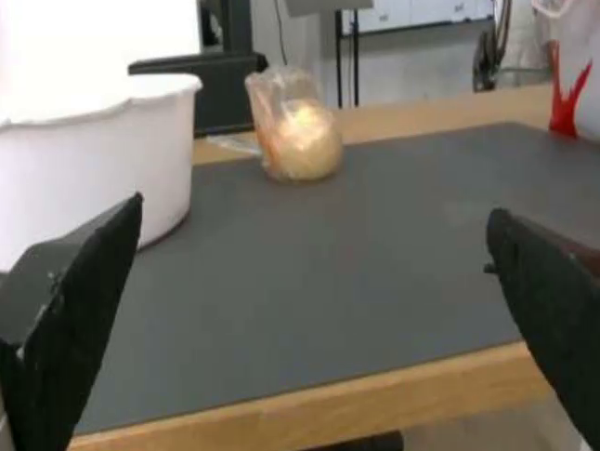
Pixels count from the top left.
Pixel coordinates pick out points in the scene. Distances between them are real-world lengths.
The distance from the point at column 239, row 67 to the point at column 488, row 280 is 20.0 inches.
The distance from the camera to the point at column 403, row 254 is 13.6 inches.
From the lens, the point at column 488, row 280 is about 12.1 inches away.
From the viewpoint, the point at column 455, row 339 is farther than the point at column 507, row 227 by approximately 5.5 inches.
